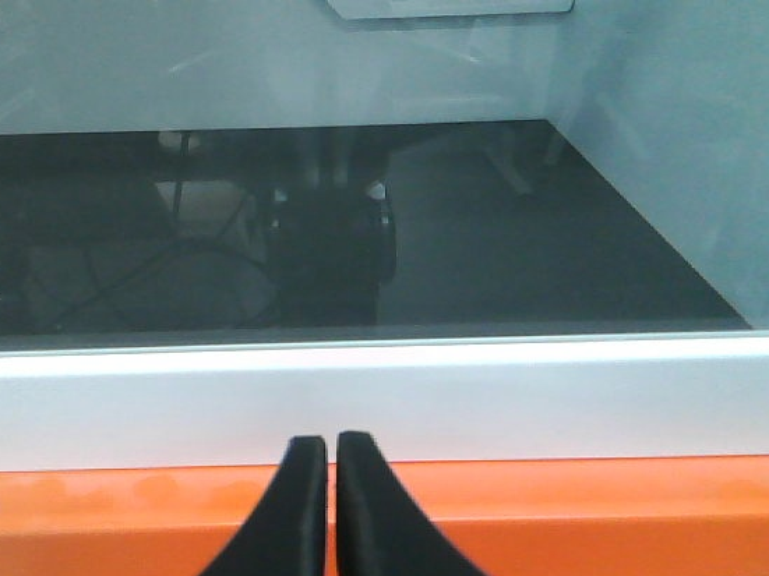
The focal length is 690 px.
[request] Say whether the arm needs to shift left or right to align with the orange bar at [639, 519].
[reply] right
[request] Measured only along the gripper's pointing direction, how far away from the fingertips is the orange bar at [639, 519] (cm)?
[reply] 4.3 cm
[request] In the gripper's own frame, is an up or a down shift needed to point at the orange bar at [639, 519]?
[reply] down
